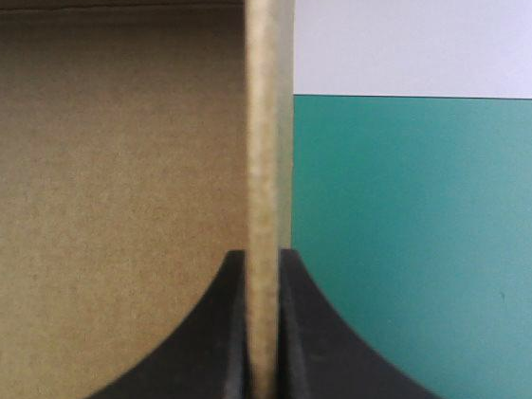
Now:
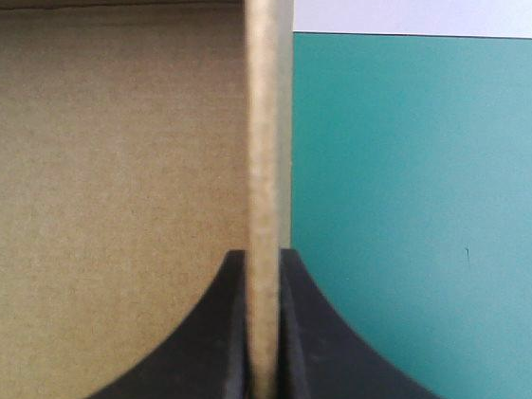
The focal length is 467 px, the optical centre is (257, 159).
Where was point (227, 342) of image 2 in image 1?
on the gripper
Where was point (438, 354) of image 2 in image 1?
[483, 391]
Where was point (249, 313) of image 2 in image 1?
on the gripper
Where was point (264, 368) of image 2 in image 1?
moved
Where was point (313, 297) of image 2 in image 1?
on the gripper
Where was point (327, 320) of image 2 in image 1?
on the gripper
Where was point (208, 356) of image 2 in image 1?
on the gripper
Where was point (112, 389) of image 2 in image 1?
on the gripper
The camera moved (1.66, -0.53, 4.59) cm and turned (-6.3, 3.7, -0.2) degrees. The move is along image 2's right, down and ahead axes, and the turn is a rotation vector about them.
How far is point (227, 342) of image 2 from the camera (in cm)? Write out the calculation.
Same point in image 1: it moves with the camera, so can't triangulate
Depth ≈ 7.7 cm
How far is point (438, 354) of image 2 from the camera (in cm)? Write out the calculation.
Same point in image 1: (483, 391)
Lens distortion: small
Without the rotation = (483, 391) rotated by (6.3, -3.7, 0.2) degrees = (437, 325)
Disparity in y = 325 − 354 = -29 px
Pixels from centre = 325 − 159 = 166 px
Depth = (focal length × move down − pixels from centre × move ahead) ÷ disparity = (467 × (-0.53) − 166 × 4.59) ÷ (-29) = (-247.51 − 761.94) ÷ (-29) = -1009.45 ÷ (-29) = 34.8 cm
